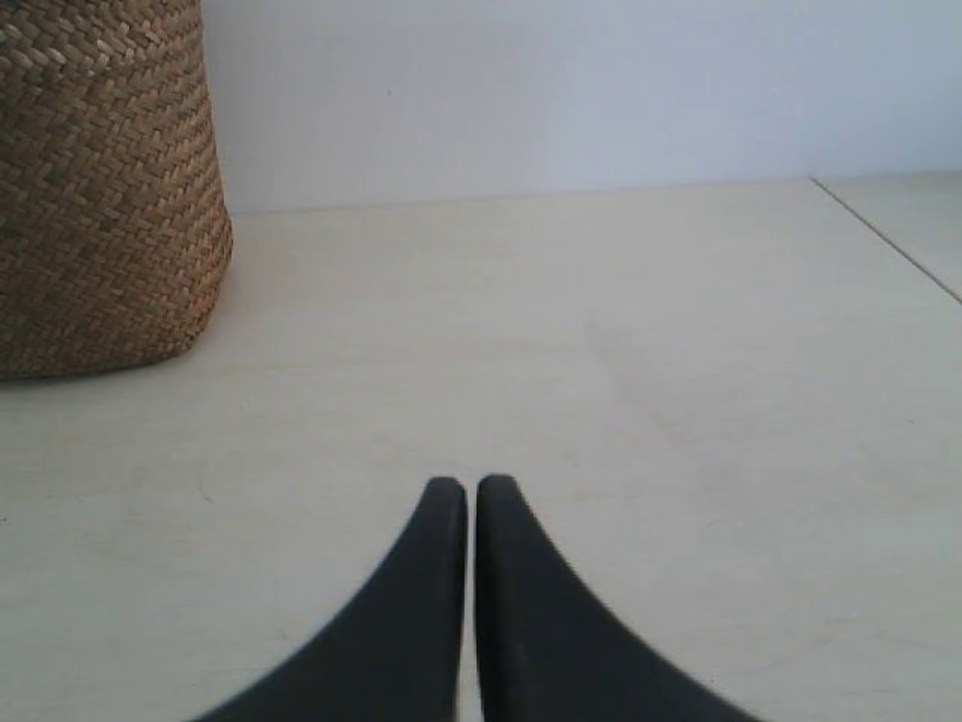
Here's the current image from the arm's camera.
Prompt: Locate the basket and estimate the distance from the camera (mm).
Response: (104, 182), 410 mm

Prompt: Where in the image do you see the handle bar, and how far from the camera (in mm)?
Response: not found

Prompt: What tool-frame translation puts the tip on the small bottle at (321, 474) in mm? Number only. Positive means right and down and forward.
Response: not found

